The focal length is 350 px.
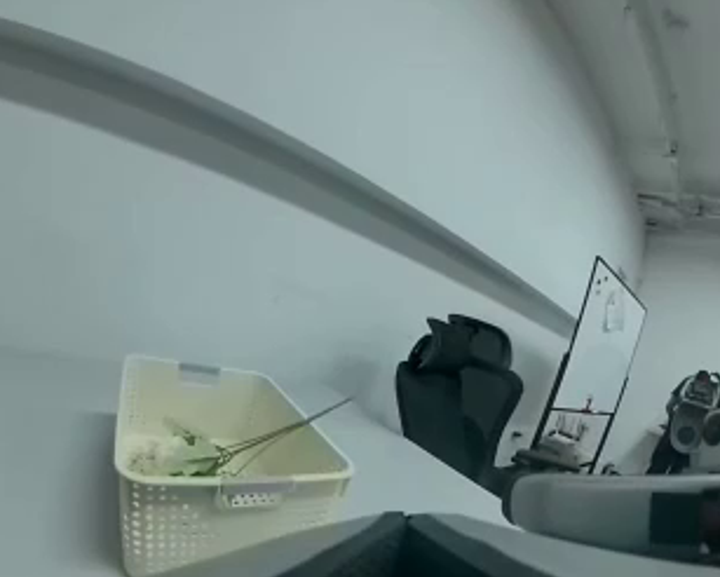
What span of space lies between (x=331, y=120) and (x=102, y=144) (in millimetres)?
673

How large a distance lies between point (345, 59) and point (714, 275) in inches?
169.85

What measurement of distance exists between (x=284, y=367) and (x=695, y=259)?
14.691ft

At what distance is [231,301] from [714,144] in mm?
3676

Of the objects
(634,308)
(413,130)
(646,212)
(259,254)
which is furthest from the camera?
(646,212)

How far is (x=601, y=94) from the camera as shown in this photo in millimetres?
2238

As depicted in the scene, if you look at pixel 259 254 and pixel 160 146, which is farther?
pixel 259 254

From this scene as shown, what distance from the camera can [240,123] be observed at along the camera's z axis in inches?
41.02

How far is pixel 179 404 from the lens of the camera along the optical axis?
0.574m

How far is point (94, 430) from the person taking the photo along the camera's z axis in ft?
1.706

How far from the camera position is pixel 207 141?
1046 millimetres

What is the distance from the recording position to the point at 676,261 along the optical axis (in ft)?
10.449

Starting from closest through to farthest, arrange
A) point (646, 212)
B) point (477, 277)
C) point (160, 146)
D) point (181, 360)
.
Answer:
point (160, 146)
point (181, 360)
point (477, 277)
point (646, 212)

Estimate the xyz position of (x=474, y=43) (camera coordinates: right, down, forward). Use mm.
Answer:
(489, -1152, 1460)

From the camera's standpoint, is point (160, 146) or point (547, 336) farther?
point (547, 336)

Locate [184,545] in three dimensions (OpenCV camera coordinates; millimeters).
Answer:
(-180, 239, 276)

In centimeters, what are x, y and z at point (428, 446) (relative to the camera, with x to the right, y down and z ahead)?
(19.5, 46.5, 95.7)

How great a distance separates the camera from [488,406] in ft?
3.940

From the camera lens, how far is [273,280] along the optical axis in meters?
1.226

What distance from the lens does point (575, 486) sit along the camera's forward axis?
0.103 metres

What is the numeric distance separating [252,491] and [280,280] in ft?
3.230

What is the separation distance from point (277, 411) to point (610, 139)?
10.858ft

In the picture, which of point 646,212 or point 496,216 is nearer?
point 496,216
